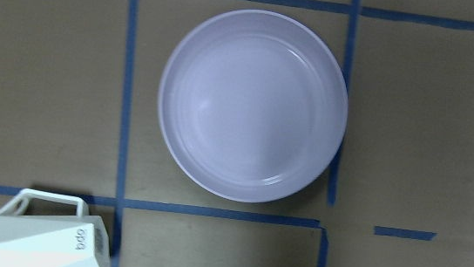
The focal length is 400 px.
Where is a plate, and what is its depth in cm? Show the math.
Position in the image: (253, 96)
Edge pixels: (253, 10), (253, 201)
Span in pixels = 201 − 10 = 191 px
True span ≈ 20.1 cm
Depth = focal length × true span / span in pixels = 400 × 20.1 / 191 = 42.1 cm
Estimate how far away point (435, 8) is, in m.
0.45
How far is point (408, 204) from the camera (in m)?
0.47
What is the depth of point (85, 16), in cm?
43.9
